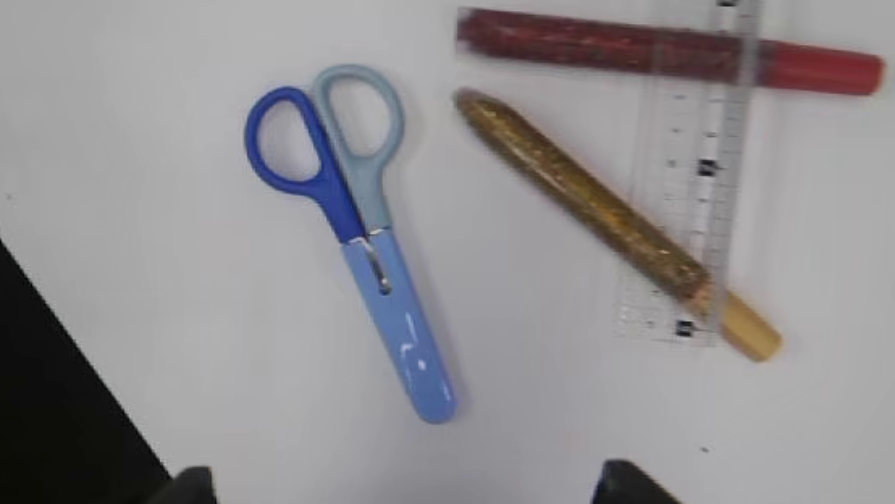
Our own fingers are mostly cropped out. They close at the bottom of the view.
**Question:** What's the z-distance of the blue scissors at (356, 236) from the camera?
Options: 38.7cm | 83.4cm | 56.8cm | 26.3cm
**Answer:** 26.3cm

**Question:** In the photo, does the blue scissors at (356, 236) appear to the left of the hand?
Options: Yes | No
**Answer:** Yes

